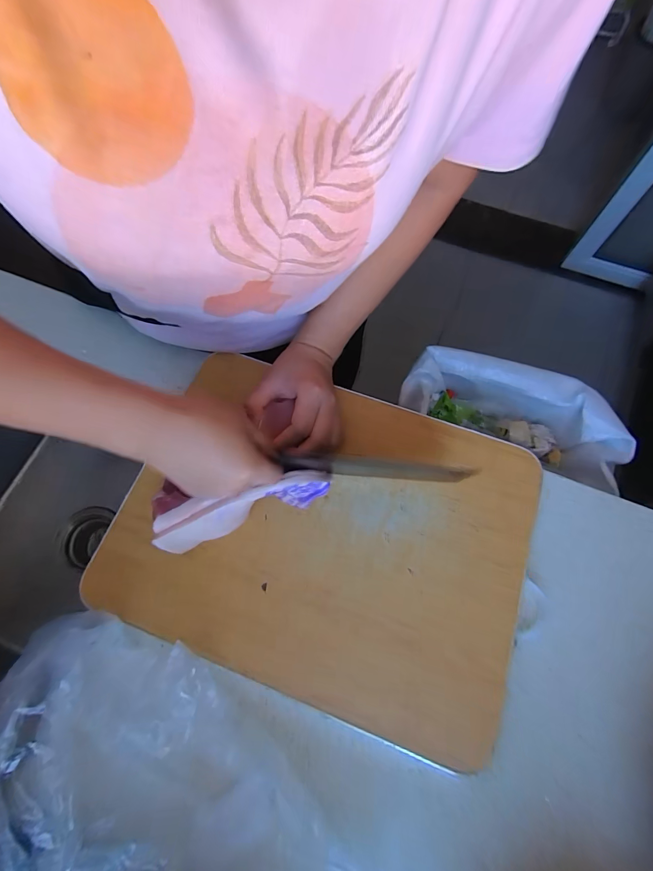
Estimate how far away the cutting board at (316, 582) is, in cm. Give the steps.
Opposite edges: (115, 514), (505, 692)
Actual size: about 42.1 cm
Size in the image = sqrt((505 - 115)^2 + (692 - 514)^2) = 429 px
Focal length: about 360 px
Distance = focal length * actual size / size in the image = 360 * 42.1 / 429 = 35.3 cm
